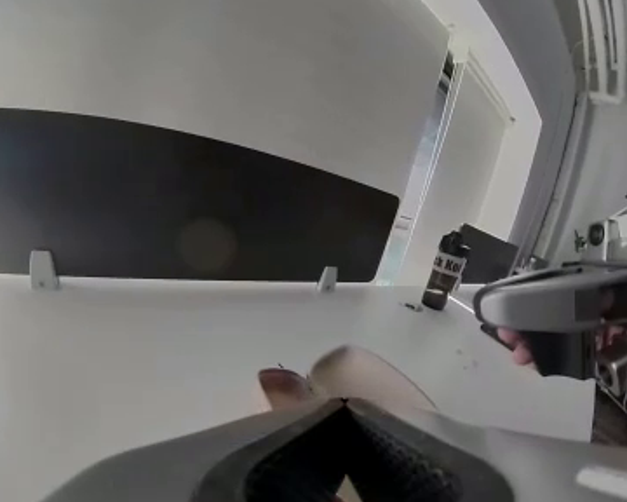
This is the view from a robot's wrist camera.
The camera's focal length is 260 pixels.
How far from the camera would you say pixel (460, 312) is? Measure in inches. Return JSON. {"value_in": 26.7}
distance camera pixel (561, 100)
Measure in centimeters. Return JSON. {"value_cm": 146.3}
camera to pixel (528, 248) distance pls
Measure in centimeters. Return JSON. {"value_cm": 187.7}
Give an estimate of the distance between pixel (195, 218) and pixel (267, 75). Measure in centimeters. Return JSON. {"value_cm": 40.6}
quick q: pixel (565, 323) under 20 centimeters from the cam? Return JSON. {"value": true}
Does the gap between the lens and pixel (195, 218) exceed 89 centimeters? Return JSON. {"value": false}
